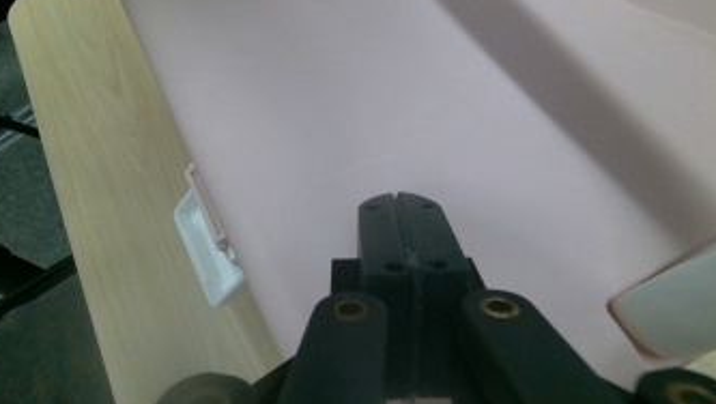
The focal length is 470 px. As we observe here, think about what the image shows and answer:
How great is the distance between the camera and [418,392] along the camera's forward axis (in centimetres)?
7.6

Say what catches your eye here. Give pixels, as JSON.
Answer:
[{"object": "white latch", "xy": [205, 250]}, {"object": "flat pink lid", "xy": [351, 110]}]

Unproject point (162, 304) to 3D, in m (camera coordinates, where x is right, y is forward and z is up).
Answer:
(-0.122, 0.290, -0.064)

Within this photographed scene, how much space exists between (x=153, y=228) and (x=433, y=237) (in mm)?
267

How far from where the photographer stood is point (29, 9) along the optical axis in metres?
0.414

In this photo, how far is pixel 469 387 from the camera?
2.76 inches

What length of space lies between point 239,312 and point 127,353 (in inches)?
2.98

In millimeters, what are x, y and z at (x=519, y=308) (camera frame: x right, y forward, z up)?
(24, 71, -16)

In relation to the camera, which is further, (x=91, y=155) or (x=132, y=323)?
(x=91, y=155)

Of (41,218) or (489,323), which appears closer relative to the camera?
(489,323)

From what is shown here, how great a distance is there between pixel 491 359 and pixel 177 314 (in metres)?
0.263

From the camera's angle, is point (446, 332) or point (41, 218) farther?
point (41, 218)

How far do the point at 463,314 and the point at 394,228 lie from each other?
0.025m

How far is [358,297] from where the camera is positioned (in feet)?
0.246

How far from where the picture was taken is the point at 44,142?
1.165 feet

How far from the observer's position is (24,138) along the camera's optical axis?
3.990 ft

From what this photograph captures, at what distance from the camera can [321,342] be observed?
0.211ft

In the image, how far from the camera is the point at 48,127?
35.9cm
